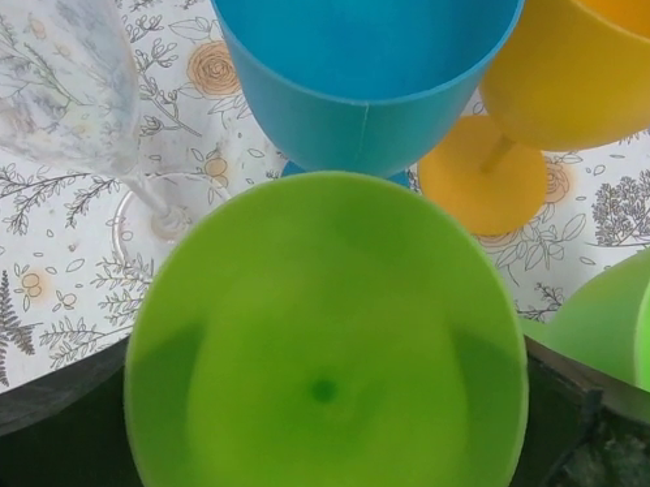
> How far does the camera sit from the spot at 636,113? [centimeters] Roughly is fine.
16 cm
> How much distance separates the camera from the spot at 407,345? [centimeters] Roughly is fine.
13 cm
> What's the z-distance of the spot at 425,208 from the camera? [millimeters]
113 mm
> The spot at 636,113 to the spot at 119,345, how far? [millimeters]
163 mm
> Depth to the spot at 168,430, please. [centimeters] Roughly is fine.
11 cm
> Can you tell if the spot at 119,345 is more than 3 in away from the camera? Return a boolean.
true
